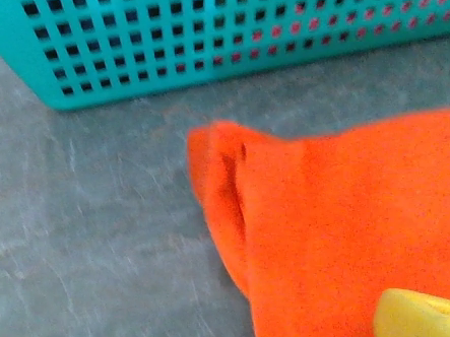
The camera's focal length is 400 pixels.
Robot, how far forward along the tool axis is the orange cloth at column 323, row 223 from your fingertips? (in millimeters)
54 mm in the pointing direction.
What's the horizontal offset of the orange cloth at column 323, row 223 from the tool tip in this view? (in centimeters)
Estimate: 5.5 cm right.
